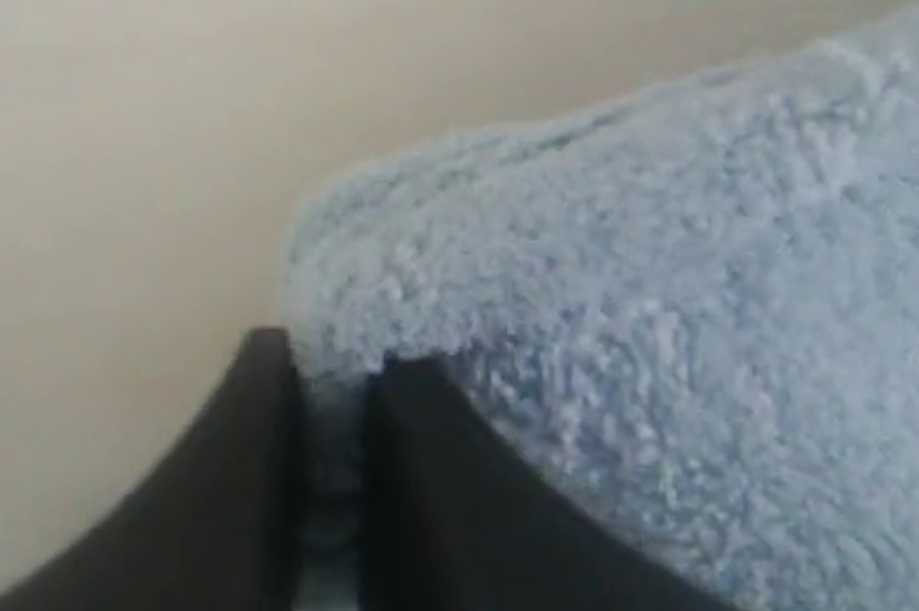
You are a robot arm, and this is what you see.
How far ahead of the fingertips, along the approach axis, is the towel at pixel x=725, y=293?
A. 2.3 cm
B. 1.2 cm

A

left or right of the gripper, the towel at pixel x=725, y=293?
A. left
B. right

B

